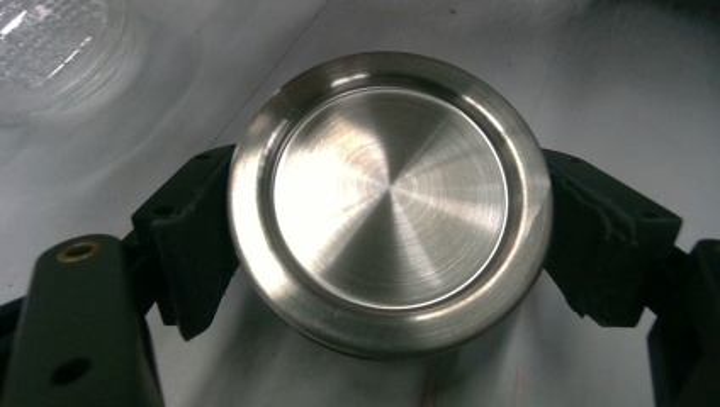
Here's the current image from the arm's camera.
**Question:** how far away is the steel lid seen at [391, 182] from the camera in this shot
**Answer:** 8.0 cm

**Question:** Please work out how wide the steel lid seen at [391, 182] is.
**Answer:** 6.8 cm

